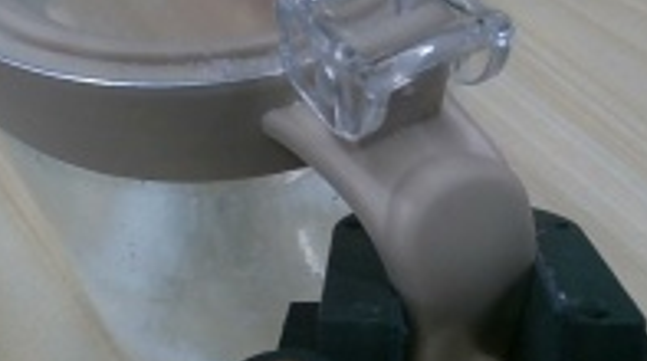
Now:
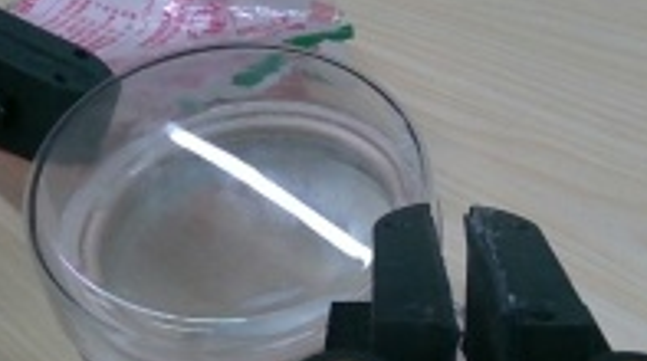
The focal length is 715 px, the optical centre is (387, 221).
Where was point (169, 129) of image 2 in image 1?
out of view
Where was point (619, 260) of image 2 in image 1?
out of view
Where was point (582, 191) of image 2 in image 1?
out of view
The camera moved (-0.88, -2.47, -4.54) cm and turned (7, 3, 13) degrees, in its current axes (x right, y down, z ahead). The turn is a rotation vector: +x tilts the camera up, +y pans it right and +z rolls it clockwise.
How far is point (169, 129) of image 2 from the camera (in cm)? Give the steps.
In image 1: out of view, so can't triangulate
Estimated depth: about 15.8 cm
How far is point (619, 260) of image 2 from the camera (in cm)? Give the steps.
In image 1: out of view, so can't triangulate
Estimated depth: about 25.2 cm
